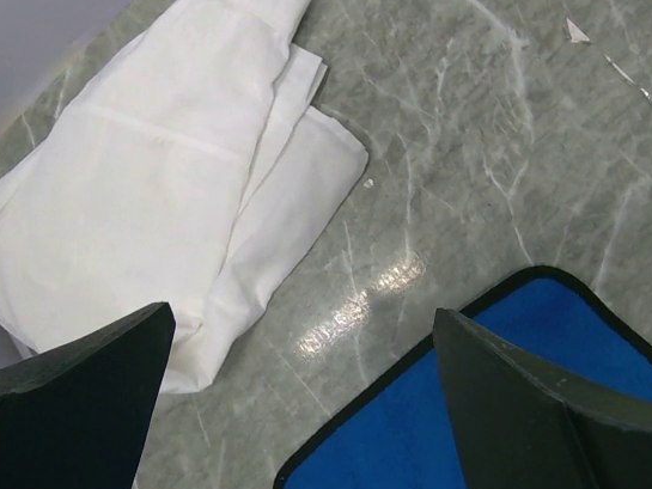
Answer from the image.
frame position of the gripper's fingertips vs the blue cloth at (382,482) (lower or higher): higher
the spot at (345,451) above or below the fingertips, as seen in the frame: below
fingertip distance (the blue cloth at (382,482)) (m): 0.242
